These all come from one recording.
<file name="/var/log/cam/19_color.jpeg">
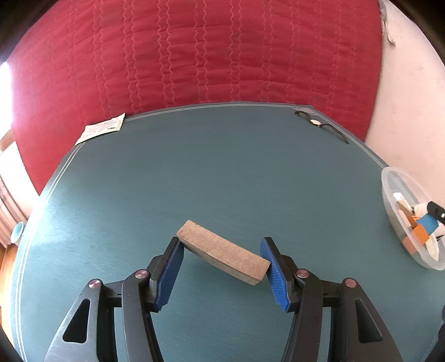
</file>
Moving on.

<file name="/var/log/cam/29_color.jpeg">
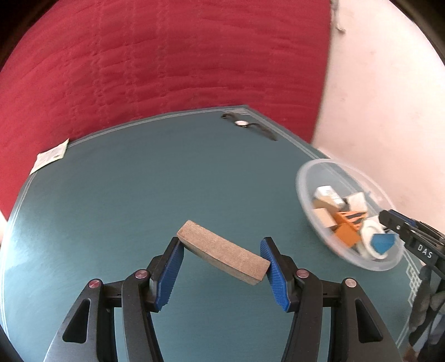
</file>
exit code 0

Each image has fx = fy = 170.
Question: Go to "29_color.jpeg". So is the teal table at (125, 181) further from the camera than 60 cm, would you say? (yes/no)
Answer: No.

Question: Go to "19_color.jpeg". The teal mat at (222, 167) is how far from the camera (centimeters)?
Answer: ~23.7 cm.

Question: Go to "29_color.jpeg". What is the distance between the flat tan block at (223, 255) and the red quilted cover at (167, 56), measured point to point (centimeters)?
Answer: ~53.8 cm.

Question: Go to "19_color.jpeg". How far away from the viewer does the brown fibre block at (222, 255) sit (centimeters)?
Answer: ~9.6 cm.

